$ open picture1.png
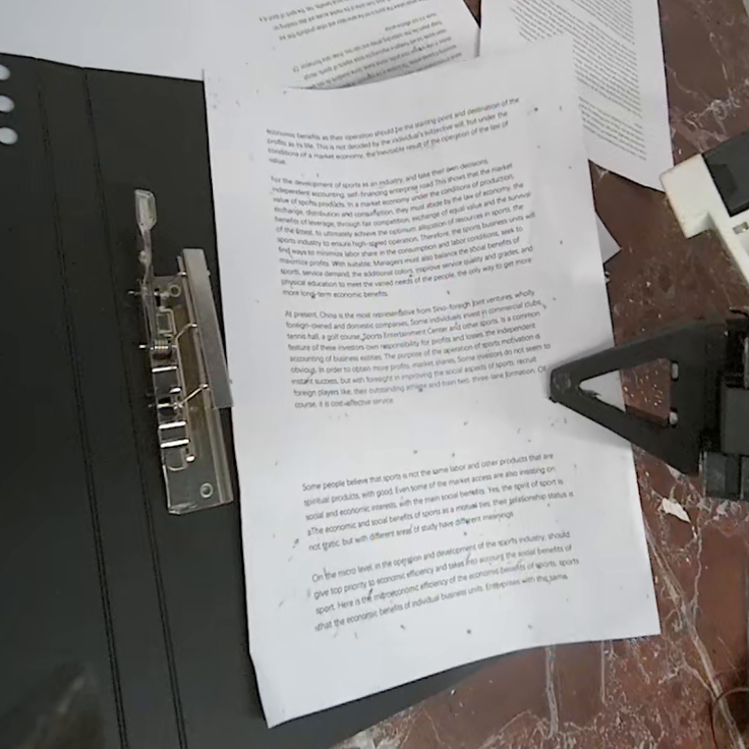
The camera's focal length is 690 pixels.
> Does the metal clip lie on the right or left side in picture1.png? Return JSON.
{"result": "left"}
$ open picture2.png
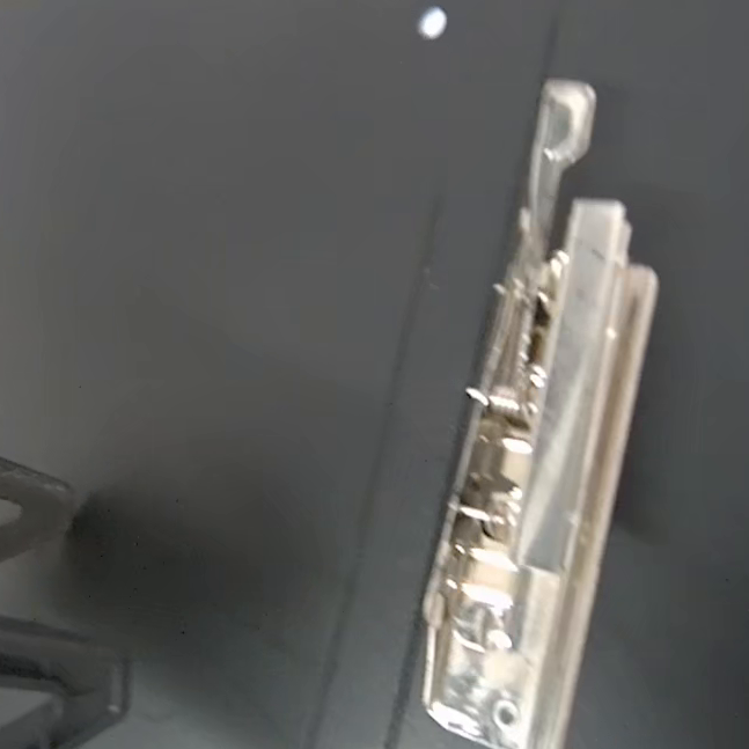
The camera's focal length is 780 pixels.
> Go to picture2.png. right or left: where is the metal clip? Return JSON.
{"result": "right"}
